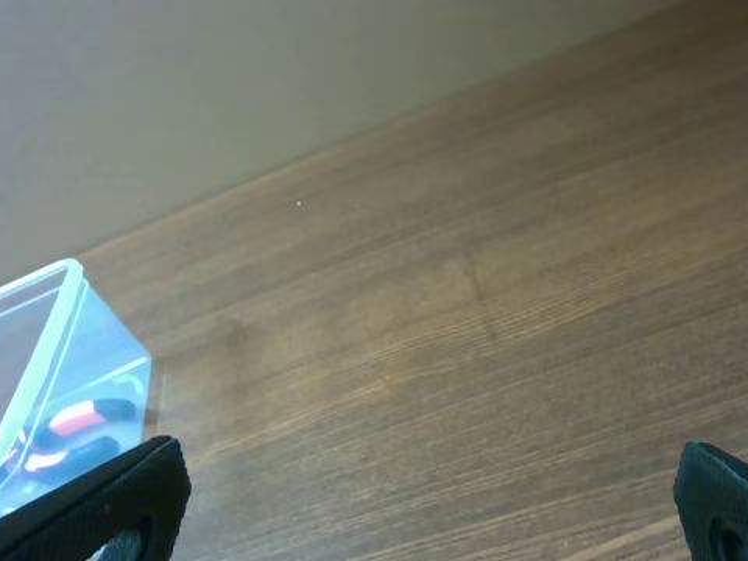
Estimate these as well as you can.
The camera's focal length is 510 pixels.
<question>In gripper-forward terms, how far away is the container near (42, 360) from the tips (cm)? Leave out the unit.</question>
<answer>15.4</answer>
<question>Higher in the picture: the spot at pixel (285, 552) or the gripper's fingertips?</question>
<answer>the gripper's fingertips</answer>
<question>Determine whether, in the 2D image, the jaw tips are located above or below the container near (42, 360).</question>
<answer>below</answer>
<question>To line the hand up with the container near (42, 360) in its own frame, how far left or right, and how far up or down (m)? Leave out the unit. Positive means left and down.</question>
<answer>(0.211, 0.081)</answer>
